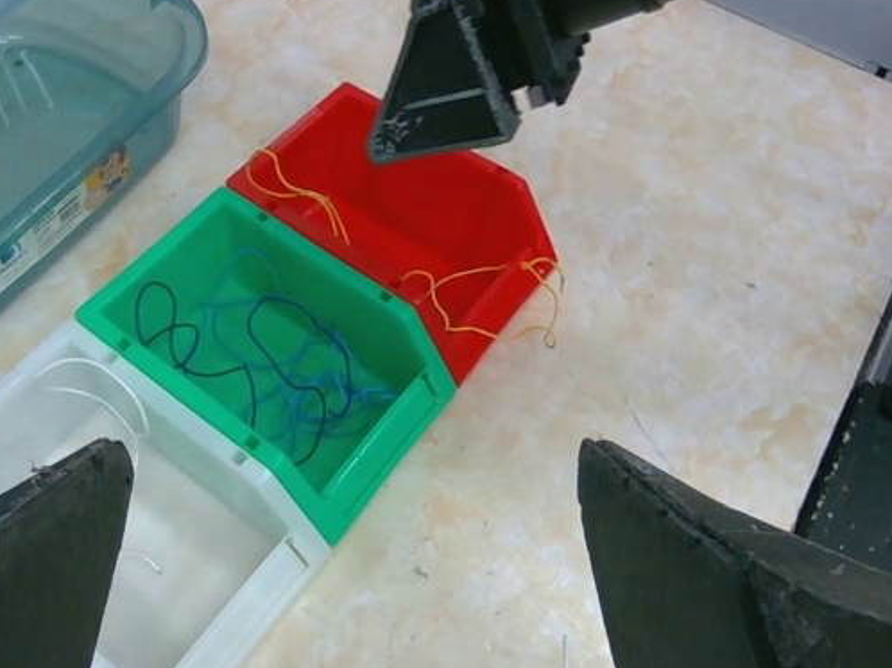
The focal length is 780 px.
[request] Between the red plastic bin at (x=441, y=217) and the green plastic bin at (x=289, y=350), which object is the farther one from the gripper's fingertips?
[reply] The red plastic bin.
[request] For the red plastic bin at (x=441, y=217) to end up at the white bin at (x=224, y=548), does it shift right or left?
[reply] Left.
[request] In image coordinates, must the red plastic bin at (x=441, y=217) move up or down to reach the white bin at (x=224, y=548)?
[reply] Down.
